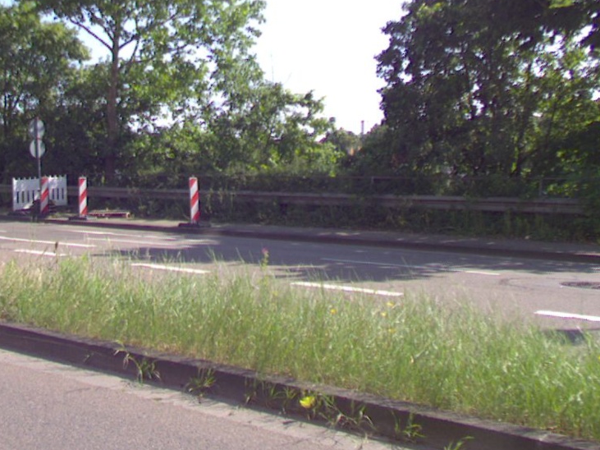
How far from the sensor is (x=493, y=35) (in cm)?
2162

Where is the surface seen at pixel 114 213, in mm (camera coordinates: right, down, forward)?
(-5669, -297, 24515)

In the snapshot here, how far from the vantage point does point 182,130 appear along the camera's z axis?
2814 centimetres

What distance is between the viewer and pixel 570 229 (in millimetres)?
17356

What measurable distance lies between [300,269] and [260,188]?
32.3 feet

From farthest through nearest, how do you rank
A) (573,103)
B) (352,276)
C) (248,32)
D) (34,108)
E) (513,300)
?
(34,108), (248,32), (573,103), (352,276), (513,300)

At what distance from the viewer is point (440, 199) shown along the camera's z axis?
1933 cm

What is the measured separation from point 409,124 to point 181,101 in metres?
12.7

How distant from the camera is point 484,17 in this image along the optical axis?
17316 mm

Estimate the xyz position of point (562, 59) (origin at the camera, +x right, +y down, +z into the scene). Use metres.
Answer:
(6.60, -4.15, 21.97)

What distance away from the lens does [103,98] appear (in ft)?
93.7

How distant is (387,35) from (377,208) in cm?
470

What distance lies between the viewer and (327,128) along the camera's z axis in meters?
25.6

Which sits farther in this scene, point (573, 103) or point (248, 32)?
point (248, 32)

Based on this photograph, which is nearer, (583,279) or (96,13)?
(583,279)

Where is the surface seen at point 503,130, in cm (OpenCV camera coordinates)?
(480, -225, 2061)

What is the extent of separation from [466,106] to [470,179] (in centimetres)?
222

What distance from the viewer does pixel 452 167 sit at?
1953 centimetres

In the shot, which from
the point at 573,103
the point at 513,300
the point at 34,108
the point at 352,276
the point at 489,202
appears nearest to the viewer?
the point at 513,300

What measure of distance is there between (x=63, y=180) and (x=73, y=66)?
5.87m

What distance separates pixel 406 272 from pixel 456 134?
10757mm

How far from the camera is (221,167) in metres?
25.1

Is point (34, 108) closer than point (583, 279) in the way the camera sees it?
No
